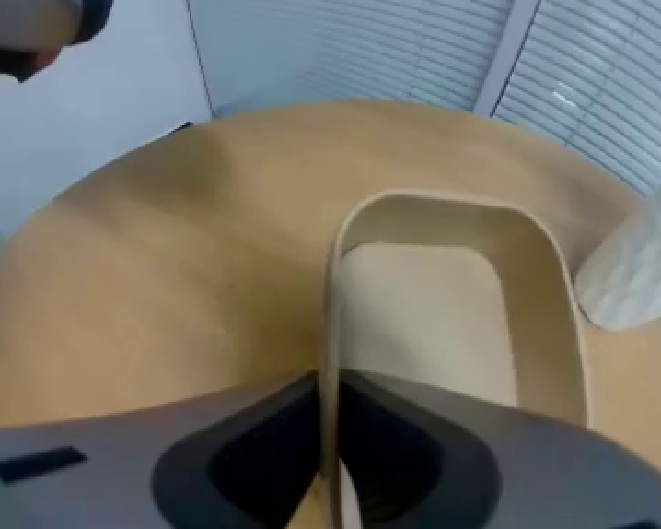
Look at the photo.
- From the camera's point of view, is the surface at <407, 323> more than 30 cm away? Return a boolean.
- False
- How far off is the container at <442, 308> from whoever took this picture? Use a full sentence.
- The container at <442, 308> has a depth from the camera of 14.0 cm.
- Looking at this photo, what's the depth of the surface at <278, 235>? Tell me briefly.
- The surface at <278, 235> sits 19.9 cm from the camera.
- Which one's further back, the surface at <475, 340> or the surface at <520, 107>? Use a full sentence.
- Of the surface at <475, 340> and the surface at <520, 107>, the camera is farther from the surface at <520, 107>.
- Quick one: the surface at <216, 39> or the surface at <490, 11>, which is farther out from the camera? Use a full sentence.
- Of the pair the surface at <490, 11> and the surface at <216, 39>, the one farther out is the surface at <216, 39>.
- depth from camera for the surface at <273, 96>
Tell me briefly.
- The surface at <273, 96> is at a depth of 78.9 cm.
